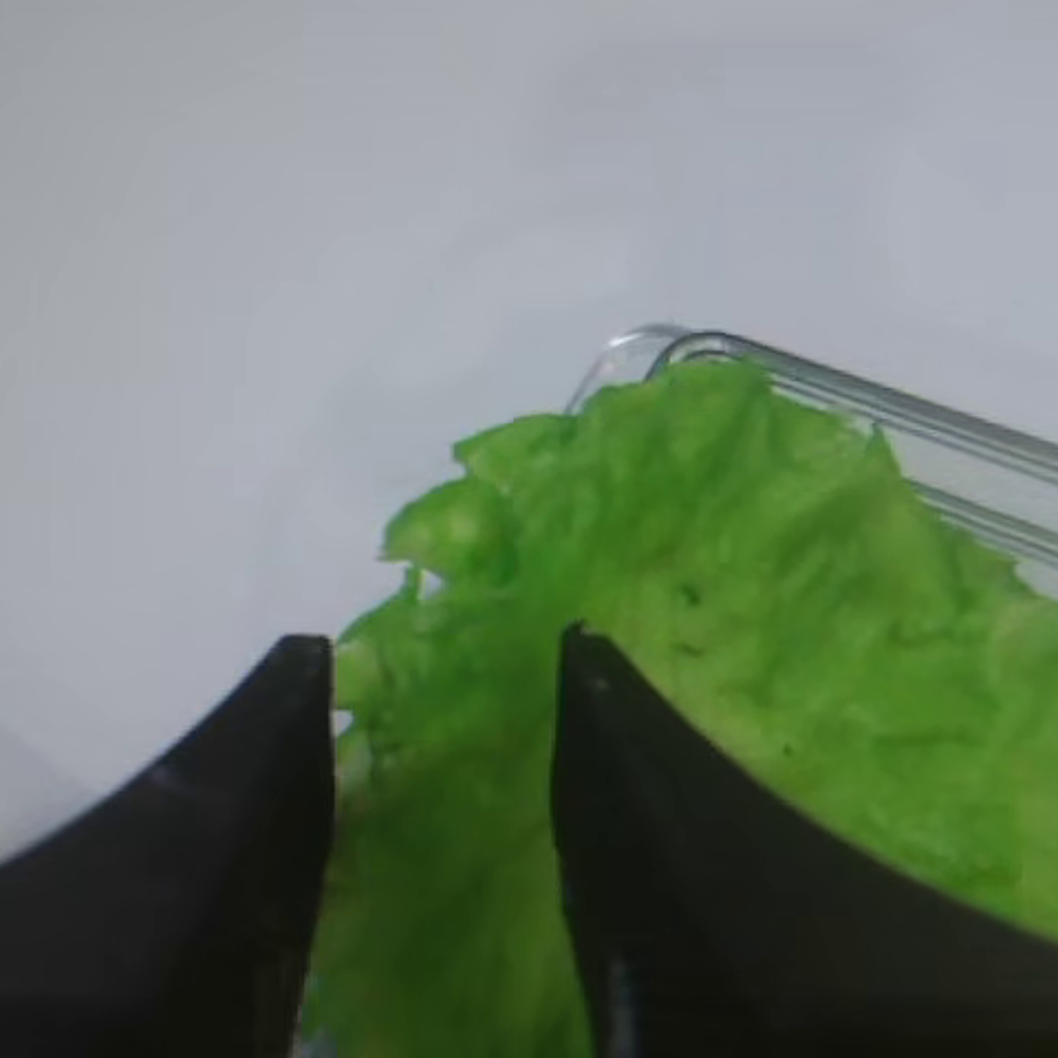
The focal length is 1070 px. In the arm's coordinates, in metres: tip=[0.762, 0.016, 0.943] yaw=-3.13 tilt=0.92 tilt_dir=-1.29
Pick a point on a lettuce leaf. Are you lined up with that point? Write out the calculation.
Lettuce leaf: at (871, 660)
Where the gripper would land, going straight down: (445, 716)
Offset right in the image ≈ 0.049 m
Offset up in the image ≈ 0.018 m
Image right, in the arm's axes = (cos(yaw), sin(yaw)) = (cos(-3.13), sin(-3.13)) = (-1.000, -0.012)
Image up, in the arm's axes = (-sin(yaw), cos(yaw)) = (0.012, -1.000)
Move = offset right × image right + offset up × image up = 0.049 × (-1.000, -0.012) + 0.018 × (0.012, -1.000) = (-0.049, -0.019) m
Goal = tip + move = (0.762, 0.016) + (-0.049, -0.019) = (0.713, -0.003) m
Distance to move = √((-0.049)² + (-0.019)²) = 0.053 m
Lined up (within 0.02 m)? 0.053 ≥ 0.02, so no
